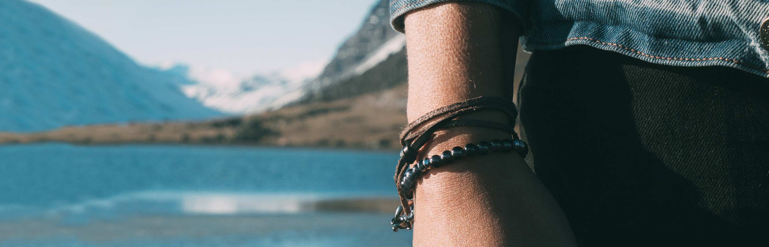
what length is the beaded bracelet @ (445, 160)
Report lengths in metres.
0.083 meters

longest dimension the leather wrap bracelet @ (447, 155)
Report lengths in metres.
0.093 meters

What distance separates the beaded bracelet @ (445, 160) from the camera, in metres?
0.492 meters

Need depth of the leather wrap bracelet @ (447, 155) from the camera. Report lengths in metres.
0.491 meters

